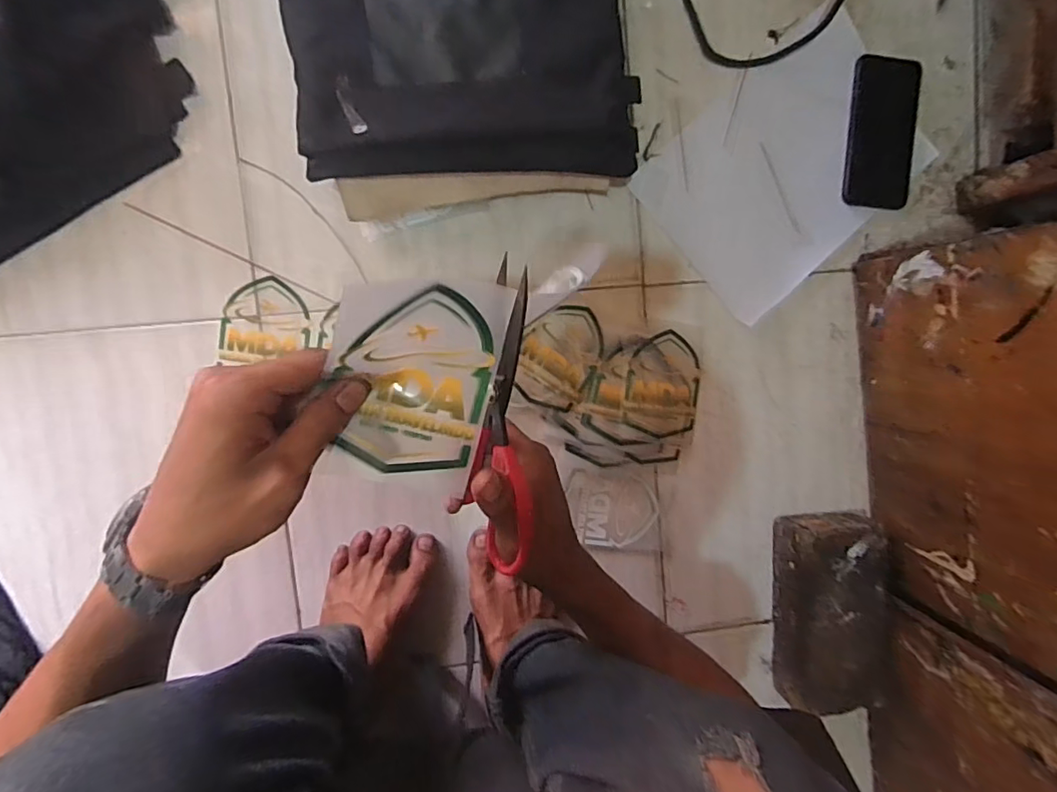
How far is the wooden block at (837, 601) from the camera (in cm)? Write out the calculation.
Opposite edges: (830, 512), (830, 715)
True span across the view ≈ 22.5 cm
Apparent span = 715 − 512 = 203 px
Focal length ≈ 540 px
Distance = focal length × true span / apparent span = 540 × 22.5 / 203 = 59.9 cm
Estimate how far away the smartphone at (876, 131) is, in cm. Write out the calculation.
Opposite edges: (890, 57), (873, 209)
True span across the view ≈ 16.3 cm
Apparent span = √((890 − 873)² + (209 − 57)²) = 153 px
Distance = focal length × true span / apparent span = 540 × 16.3 / 153 = 57.5 cm
